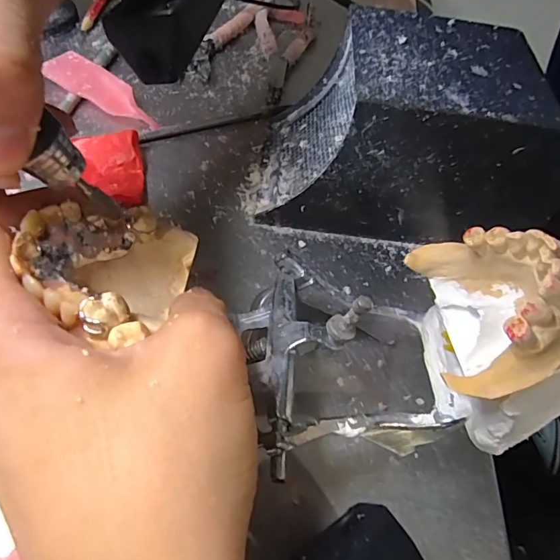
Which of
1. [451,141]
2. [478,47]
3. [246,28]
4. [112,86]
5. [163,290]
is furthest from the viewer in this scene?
[246,28]

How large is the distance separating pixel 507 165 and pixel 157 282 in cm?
16.1

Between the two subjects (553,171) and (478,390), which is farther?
(553,171)

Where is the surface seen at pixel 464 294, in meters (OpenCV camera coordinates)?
(0.068, 0.005, 0.168)

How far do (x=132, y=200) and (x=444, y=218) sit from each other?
16.5cm

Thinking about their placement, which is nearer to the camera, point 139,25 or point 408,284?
point 139,25

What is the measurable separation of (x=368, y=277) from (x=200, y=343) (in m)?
0.14

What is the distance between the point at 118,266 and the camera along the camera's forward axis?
0.15 m

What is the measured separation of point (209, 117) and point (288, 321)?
173mm

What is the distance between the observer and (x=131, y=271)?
155mm

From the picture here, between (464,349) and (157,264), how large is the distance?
0.11 meters

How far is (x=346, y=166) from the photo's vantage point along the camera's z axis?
0.21 metres

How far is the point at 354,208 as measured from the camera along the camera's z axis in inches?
9.06

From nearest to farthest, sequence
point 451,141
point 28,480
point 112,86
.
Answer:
point 28,480 < point 451,141 < point 112,86

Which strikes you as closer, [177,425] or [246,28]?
[177,425]

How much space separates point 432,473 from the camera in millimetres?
187

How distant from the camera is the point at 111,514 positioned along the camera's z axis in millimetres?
89

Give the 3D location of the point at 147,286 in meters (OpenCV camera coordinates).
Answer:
(-0.047, 0.002, 0.157)

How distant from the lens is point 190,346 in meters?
0.11

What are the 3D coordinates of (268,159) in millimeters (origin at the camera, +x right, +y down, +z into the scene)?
(-7, -74, 270)

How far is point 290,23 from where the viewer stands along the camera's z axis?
0.37 m

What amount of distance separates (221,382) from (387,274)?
0.498 ft

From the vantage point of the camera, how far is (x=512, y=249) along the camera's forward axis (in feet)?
0.47
